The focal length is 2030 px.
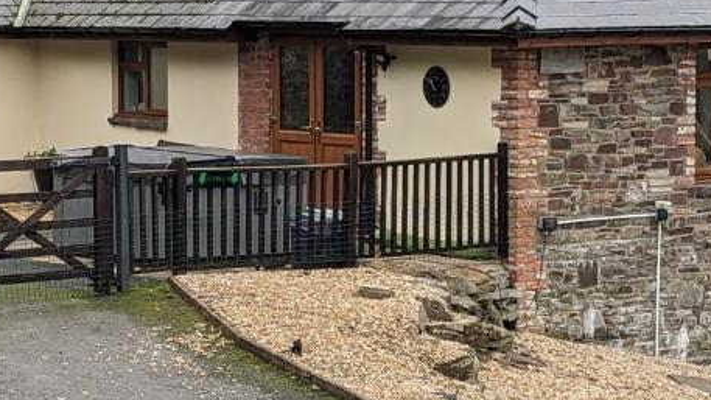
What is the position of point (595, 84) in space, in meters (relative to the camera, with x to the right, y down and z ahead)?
(2.35, -1.13, 20.06)

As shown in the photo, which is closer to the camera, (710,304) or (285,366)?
(285,366)

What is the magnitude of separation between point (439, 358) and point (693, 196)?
6.14 metres

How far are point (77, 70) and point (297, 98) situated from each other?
449 cm

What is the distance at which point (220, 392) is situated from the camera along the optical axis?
14500 mm

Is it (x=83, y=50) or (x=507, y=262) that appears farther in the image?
(x=83, y=50)

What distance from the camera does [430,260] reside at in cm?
1957

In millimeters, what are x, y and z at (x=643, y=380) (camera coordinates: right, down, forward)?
(2408, 1512, 17136)

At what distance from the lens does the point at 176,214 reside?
59.3ft

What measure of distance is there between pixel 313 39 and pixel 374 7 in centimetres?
154

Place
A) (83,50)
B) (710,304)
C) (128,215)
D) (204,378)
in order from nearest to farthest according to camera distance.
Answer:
(204,378), (128,215), (710,304), (83,50)

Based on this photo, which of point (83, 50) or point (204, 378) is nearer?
point (204, 378)

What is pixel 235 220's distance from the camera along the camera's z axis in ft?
60.5

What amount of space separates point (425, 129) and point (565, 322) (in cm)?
249

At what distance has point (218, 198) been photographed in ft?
60.4

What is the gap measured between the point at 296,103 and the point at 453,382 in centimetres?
817

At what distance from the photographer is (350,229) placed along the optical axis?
61.9 feet

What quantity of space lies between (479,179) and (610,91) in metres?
1.64

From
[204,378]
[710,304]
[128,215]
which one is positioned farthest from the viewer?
[710,304]

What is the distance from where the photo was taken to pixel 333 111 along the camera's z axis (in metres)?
22.4

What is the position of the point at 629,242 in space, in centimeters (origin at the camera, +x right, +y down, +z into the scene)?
(274, 42, 2047)

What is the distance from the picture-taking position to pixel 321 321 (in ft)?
53.6

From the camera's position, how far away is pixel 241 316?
1641 cm
